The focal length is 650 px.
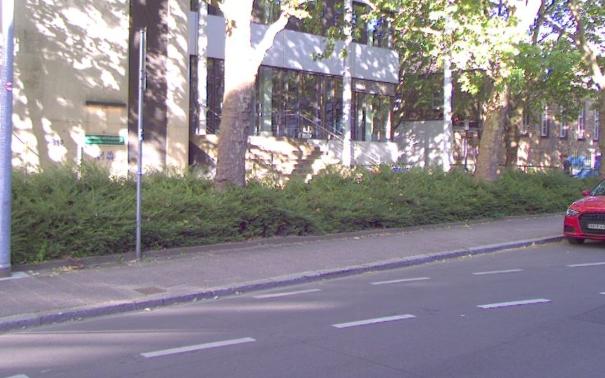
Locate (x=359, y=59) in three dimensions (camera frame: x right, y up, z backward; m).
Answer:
(2.85, 6.30, -32.94)

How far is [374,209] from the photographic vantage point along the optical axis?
13477 millimetres

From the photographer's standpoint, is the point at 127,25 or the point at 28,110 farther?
the point at 127,25

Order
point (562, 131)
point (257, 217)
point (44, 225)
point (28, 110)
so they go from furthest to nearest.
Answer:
point (562, 131)
point (28, 110)
point (257, 217)
point (44, 225)

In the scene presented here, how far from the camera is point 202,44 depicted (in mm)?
21019

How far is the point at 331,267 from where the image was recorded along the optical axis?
30.8 feet

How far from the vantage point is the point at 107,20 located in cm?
1741

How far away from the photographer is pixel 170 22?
1893 cm

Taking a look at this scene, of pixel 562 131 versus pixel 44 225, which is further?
pixel 562 131

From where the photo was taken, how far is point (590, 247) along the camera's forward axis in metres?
12.8

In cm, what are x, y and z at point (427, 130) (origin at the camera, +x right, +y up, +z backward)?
(828, 379, -4482)

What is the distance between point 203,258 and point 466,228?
730 centimetres

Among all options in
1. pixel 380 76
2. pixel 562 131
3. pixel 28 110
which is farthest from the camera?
pixel 562 131

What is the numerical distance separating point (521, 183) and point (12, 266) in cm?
1411

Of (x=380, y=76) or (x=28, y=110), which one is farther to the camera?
(x=380, y=76)

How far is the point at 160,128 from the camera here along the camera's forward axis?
18884 mm

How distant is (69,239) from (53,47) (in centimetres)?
926

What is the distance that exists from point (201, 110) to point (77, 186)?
1123 centimetres

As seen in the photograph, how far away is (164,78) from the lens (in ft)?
62.0

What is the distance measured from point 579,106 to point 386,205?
3935cm

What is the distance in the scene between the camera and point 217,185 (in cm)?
1153

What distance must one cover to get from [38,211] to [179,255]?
2114mm

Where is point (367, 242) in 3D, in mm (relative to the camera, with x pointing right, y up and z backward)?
(1133, -908, -11836)
